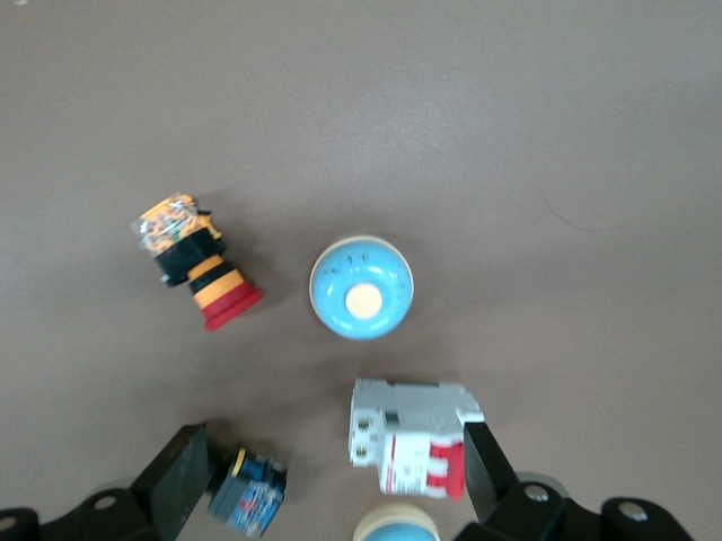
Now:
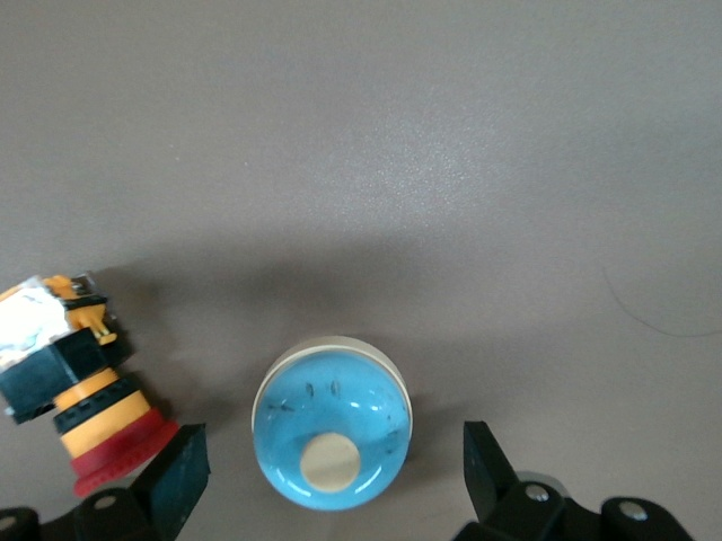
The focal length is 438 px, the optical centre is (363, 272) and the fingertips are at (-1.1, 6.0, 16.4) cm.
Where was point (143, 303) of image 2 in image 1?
[234, 214]
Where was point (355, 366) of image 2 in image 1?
[376, 247]
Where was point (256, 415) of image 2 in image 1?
[315, 278]
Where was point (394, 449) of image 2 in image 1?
[402, 295]
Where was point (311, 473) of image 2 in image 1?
[353, 306]
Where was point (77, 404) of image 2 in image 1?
[203, 274]
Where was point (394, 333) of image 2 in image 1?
[399, 231]
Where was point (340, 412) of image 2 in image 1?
[369, 271]
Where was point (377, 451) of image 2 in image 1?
[392, 295]
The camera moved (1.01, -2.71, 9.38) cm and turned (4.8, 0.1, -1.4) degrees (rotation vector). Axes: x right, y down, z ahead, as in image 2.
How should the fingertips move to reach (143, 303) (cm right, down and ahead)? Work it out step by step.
In image 1: (234, 214)
Lens distortion: small
Without the rotation = (234, 214) rotated by (-4.8, -0.1, 1.4) degrees = (235, 248)
Disparity in x = 235 − 143 = 92 px
Pixels from centre = 235 − 363 = -128 px
Depth = (focal length × move right − pixels from centre × move ahead) ÷ disparity = (438 × 1.01 − (-128) × 9.38) ÷ 92 = (442.38 − (-1200.64)) ÷ 92 = 1643.02 ÷ 92 = 17.9 cm
Right of the camera = (x − centre x) × depth ÷ focal length = (143 − 363) × 17.9 ÷ 438 = -9.0 cm
Down from the camera = (y − centre y) × depth ÷ focal length = (303 − 272) × 17.9 ÷ 438 = 1.3 cm
Offset = (right, down, depth) − fingertips = (-9.0, 1.3, 17.9) − (-1.1, 6.0, 16.4) = (-7.9, -4.7, 1.5) cm
Between the fingers? no
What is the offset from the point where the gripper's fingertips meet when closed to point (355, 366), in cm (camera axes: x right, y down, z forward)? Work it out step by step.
In image 1: (376, 247)
Lens distortion: small
Without the rotation = (376, 247) rotated by (-4.8, -0.1, 1.4) degrees = (375, 284)
Disparity in y = 284 − 366 = -82 px
Pixels from centre = 284 − 272 = 12 px
Depth = (focal length × move down − pixels from centre × move ahead) ÷ disparity = (438 × (-2.71) − 12 × 9.38) ÷ (-82) = (-1186.98 − 112.56) ÷ (-82) = -1299.54 ÷ (-82) = 15.8 cm
Right of the camera = (x − centre x) × depth ÷ focal length = (355 − 363) × 15.8 ÷ 438 = -0.3 cm
Down from the camera = (y − centre y) × depth ÷ focal length = (366 − 272) × 15.8 ÷ 438 = 3.4 cm
Offset = (right, down, depth) − fingertips = (-0.3, 3.4, 15.8) − (-1.1, 6.0, 16.4) = (0.8, -2.6, -0.6) cm
Between the fingers? no
